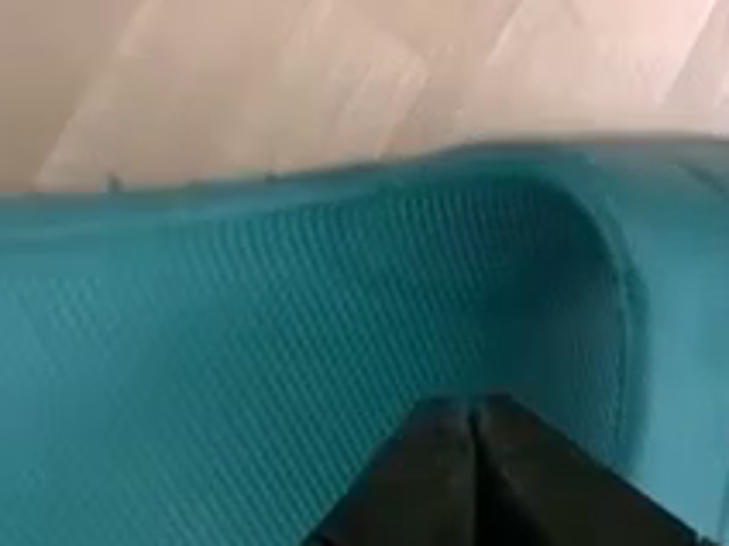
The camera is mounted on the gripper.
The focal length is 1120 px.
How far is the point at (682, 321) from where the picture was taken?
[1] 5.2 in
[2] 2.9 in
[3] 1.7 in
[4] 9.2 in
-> 1
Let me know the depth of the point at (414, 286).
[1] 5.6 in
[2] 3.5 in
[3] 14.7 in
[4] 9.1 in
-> 1
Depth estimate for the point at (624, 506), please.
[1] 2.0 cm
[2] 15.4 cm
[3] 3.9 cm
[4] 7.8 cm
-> 4
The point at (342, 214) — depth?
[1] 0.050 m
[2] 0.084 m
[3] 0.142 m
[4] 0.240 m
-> 3
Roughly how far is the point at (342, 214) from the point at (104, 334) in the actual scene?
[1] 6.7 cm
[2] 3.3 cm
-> 2
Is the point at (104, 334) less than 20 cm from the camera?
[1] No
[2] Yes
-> 2
